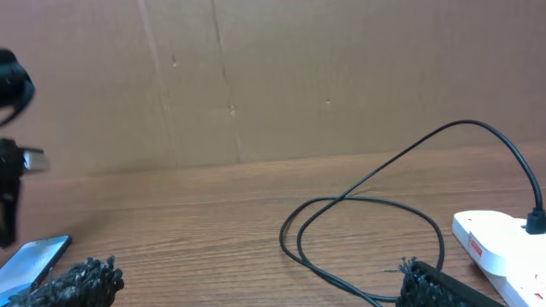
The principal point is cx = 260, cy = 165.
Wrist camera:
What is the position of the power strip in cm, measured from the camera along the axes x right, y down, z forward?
(22.0, 7.8, 25.7)

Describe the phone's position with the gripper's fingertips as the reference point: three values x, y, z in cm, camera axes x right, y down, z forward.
(-31.5, 10.7, 30.1)

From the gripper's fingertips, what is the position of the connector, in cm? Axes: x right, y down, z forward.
(24.3, 1.1, 16.6)

